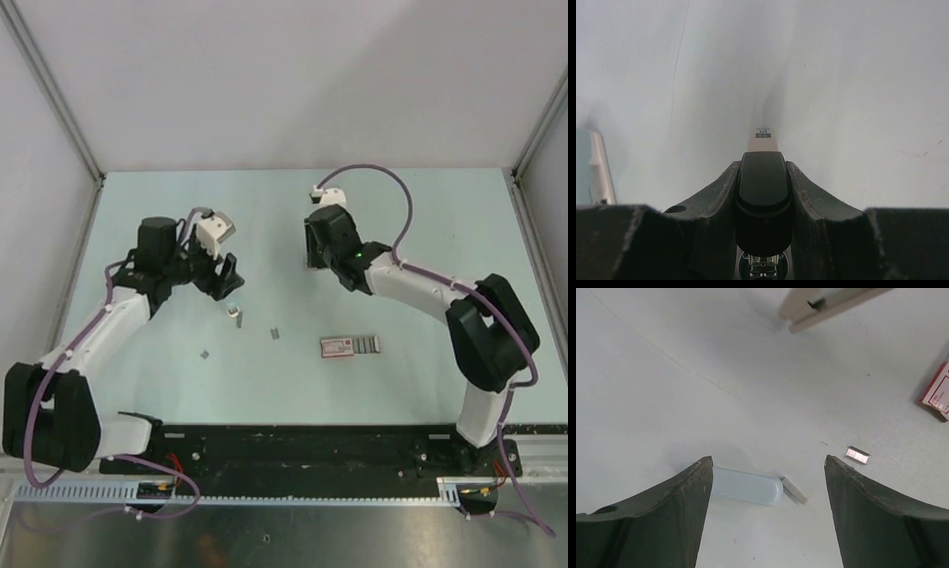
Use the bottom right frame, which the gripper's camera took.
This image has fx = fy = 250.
3D distance between pixel (835, 540) and pixel (672, 522) - 23.3 cm
true distance pixel (729, 340) to the staple strip seen at (794, 490) - 20.3 cm
the staple strip seen at (794, 490) depth estimate - 28.4 cm
camera distance difference pixel (886, 308) vs pixel (672, 522) - 23.7 cm
range to pixel (755, 427) - 30.0 cm
depth to pixel (650, 378) - 31.5 cm
pixel (835, 540) depth value - 27.3 cm
camera depth of pixel (656, 558) - 7.9 cm
